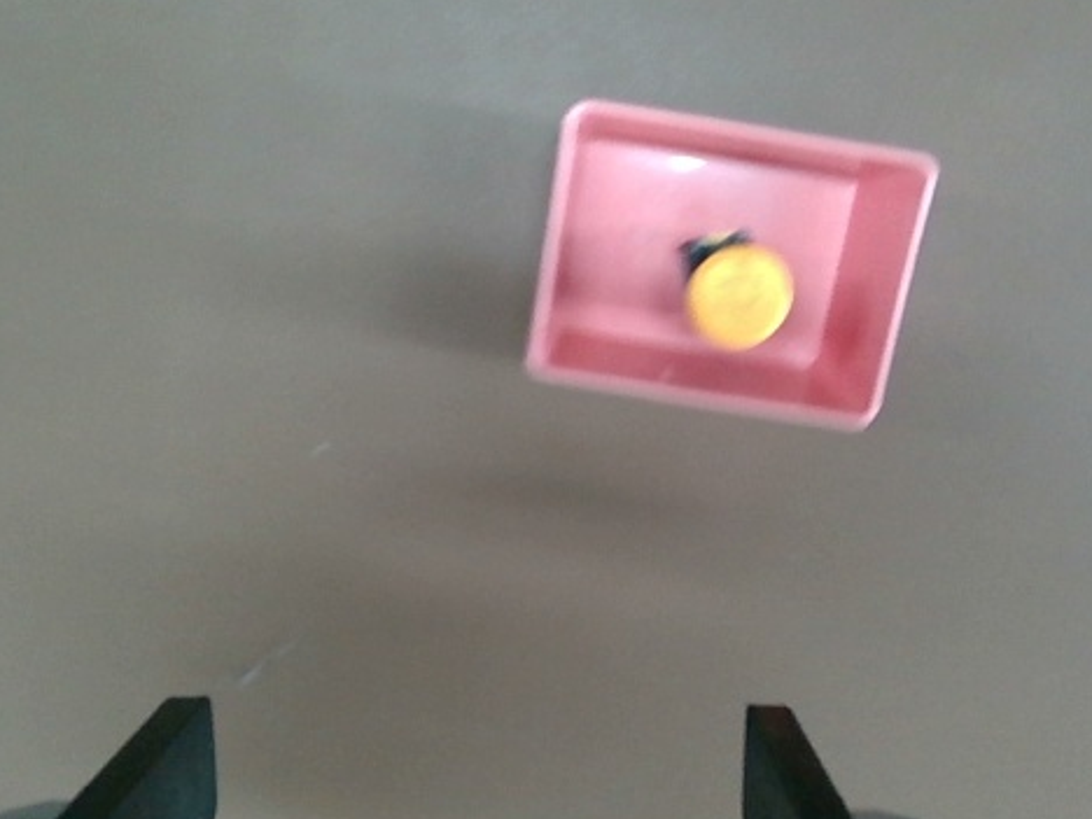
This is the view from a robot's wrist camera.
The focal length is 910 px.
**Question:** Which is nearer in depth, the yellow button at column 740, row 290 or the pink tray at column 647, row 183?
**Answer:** The yellow button is nearer.

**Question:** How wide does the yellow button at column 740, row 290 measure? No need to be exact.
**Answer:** I'd say 4 cm.

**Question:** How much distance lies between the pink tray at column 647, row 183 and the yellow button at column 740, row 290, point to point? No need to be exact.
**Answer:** It comes to 9 cm.

